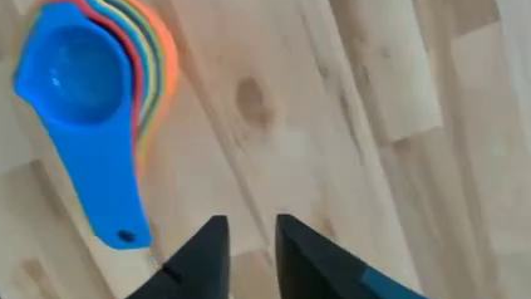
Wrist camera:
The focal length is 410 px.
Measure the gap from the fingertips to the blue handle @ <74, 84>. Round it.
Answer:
Approximately 14 centimetres.
